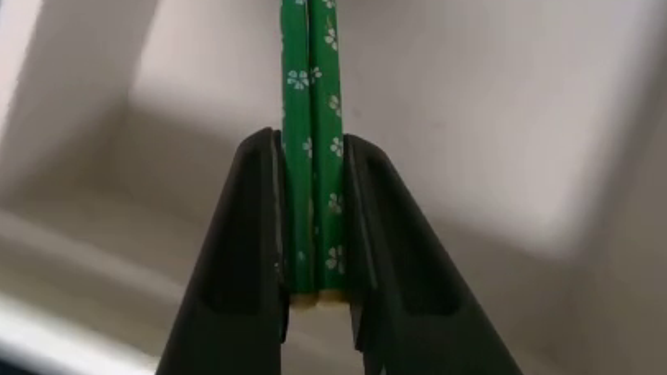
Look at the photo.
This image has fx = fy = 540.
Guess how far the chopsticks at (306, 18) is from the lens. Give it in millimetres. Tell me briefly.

The chopsticks at (306, 18) lies at roughly 142 millimetres from the camera.

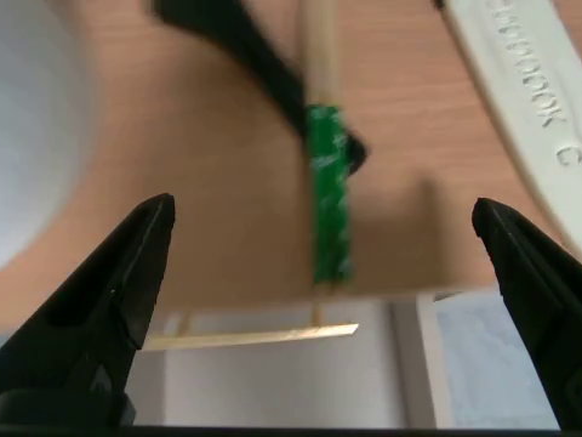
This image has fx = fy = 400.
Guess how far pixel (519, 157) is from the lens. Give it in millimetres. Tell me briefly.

Pixel (519, 157) lies at roughly 185 millimetres from the camera.

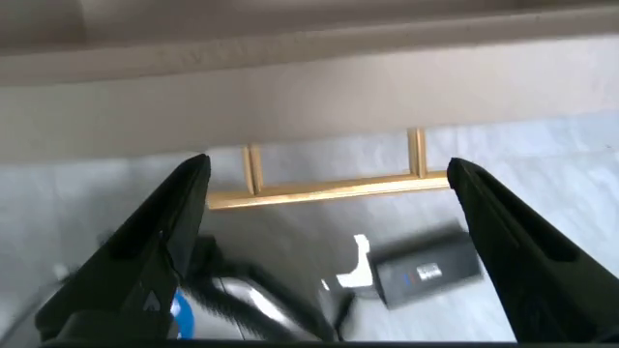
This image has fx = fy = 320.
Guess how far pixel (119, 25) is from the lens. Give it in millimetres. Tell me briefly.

Pixel (119, 25) lies at roughly 241 millimetres from the camera.

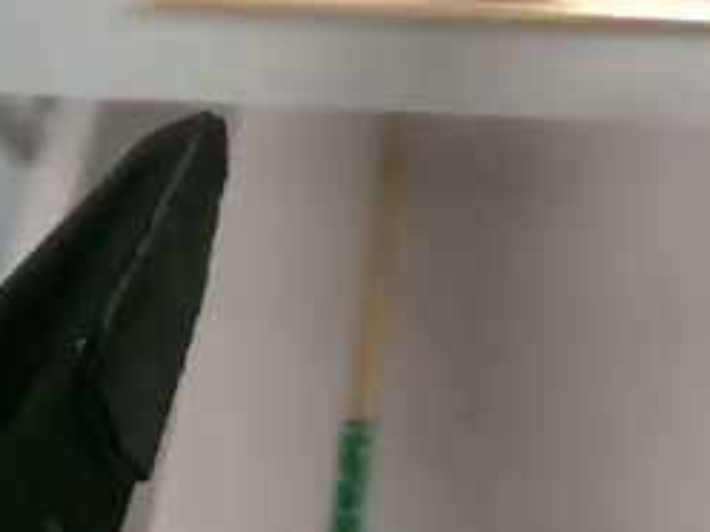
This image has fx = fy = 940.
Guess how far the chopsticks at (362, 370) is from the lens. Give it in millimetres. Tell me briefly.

The chopsticks at (362, 370) lies at roughly 493 millimetres from the camera.

